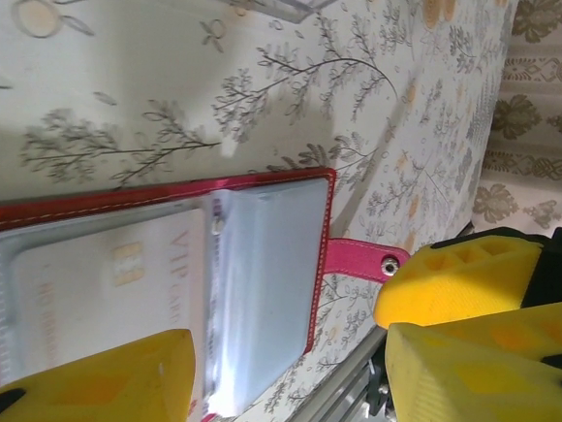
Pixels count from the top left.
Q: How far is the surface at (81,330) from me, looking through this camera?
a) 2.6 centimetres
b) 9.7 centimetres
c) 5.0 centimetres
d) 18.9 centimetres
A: b
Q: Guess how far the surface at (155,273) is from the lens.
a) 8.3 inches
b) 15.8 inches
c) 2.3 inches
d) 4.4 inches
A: d
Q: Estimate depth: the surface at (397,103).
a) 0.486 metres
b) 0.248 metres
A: b
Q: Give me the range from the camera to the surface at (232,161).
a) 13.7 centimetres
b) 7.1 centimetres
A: a
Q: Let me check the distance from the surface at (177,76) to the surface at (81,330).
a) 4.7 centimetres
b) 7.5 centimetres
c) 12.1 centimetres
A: b
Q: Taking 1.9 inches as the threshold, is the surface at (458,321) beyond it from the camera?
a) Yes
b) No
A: a
